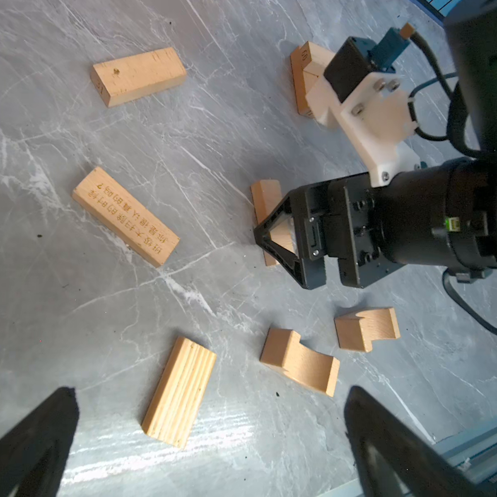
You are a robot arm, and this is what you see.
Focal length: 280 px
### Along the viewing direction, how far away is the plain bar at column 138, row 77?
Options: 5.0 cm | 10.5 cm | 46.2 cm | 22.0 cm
22.0 cm

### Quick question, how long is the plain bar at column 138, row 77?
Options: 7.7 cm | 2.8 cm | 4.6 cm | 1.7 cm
7.7 cm

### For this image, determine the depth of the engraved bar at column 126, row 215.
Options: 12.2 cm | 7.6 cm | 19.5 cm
19.5 cm

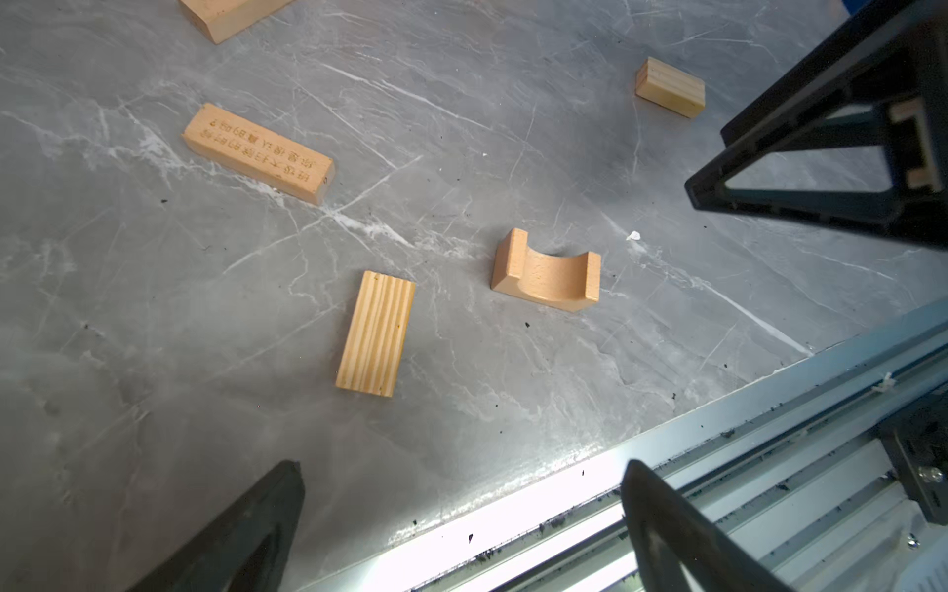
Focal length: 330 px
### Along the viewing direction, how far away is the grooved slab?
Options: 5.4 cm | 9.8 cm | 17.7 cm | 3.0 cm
17.7 cm

